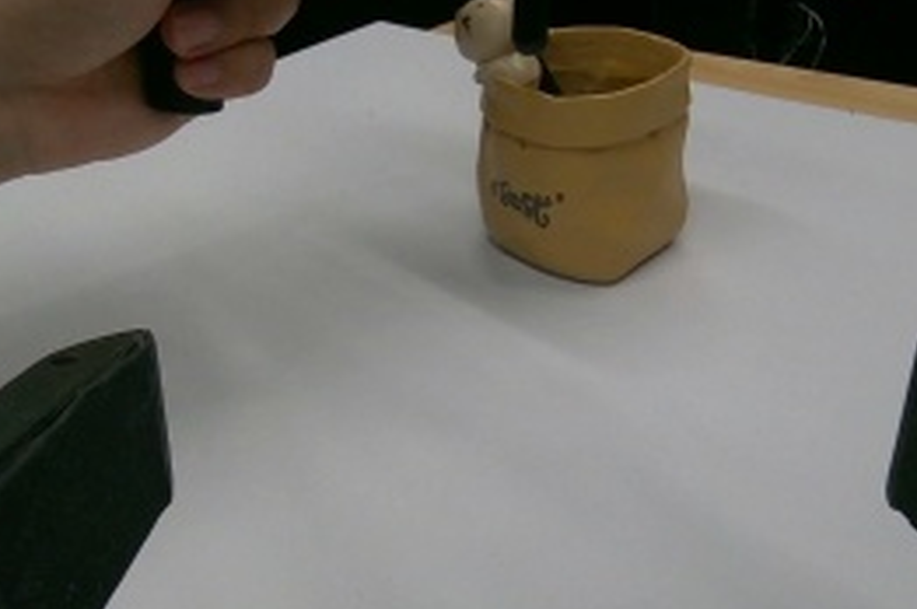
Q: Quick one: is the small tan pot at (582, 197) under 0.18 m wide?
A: yes
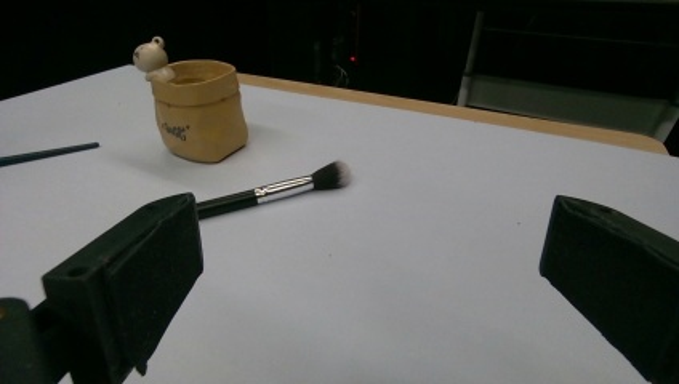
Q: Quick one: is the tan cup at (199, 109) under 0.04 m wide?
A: no
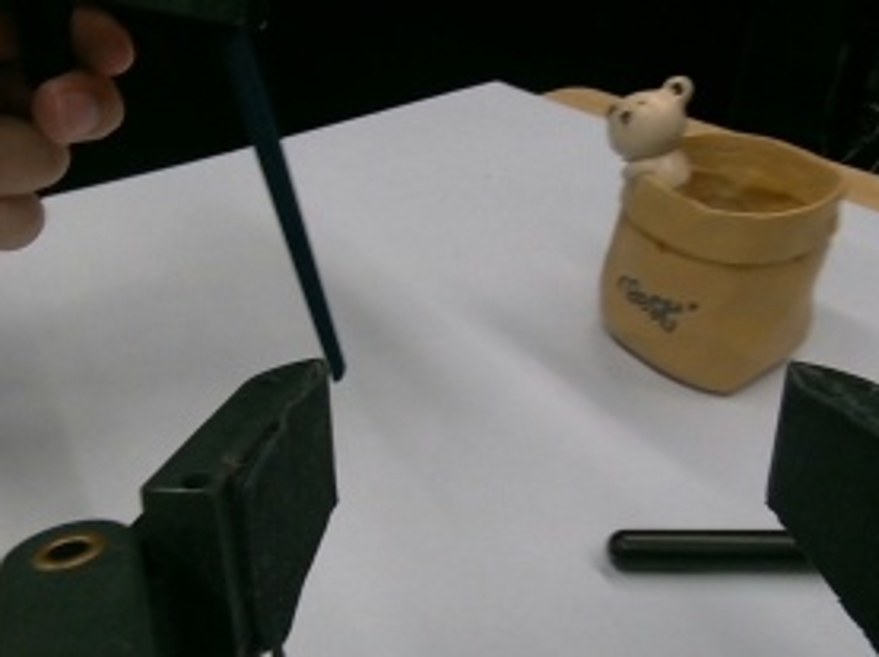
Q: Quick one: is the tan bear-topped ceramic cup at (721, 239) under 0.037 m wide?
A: no
